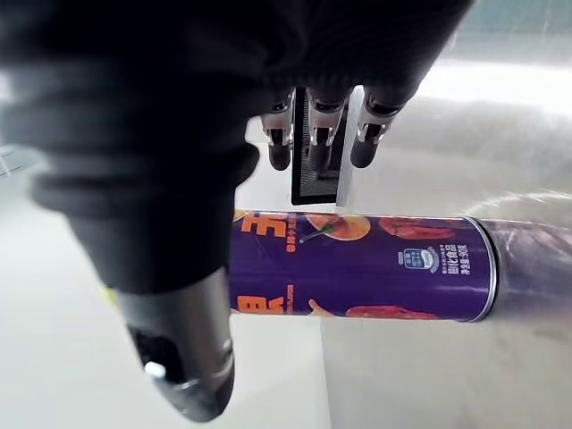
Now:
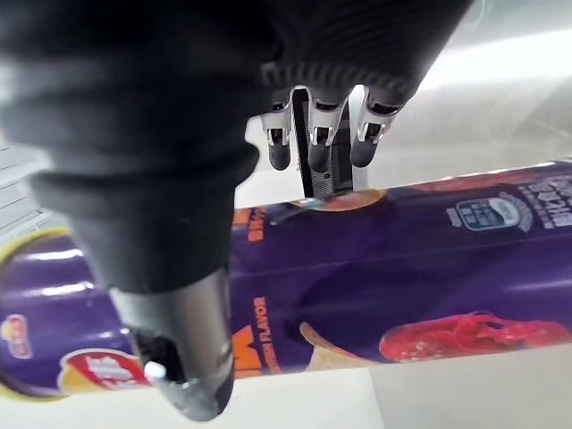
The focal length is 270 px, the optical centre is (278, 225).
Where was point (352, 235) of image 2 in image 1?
[351, 266]
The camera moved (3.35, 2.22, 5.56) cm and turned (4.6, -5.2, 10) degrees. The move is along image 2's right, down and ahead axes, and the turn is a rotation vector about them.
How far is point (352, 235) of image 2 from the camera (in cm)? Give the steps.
Same point in image 1: (351, 266)
Lens distortion: small
Corrected for the turn = (351, 266) rotated by (-4.6, 5.2, -10) degrees = (387, 274)
Parallax in y = 274 - 235 = 39 px
Pixels from centre = 274 - 225 = 49 px
Depth = (focal length * move down - pixels from centre * move ahead) / parallax = (270 * 2.22 - 49 * 5.56) / 39 = (599.4 - 272.44) / 39 = 326.96 / 39 = 8.4 cm
